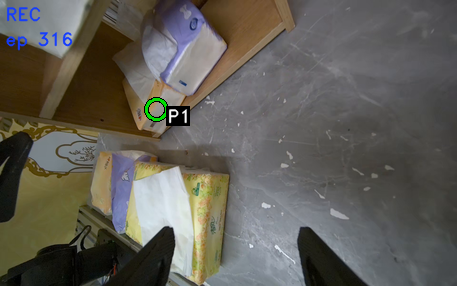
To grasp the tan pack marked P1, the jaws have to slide left.
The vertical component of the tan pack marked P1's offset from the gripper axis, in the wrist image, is 0.016 metres up.
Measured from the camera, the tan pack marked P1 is 0.269 metres away.
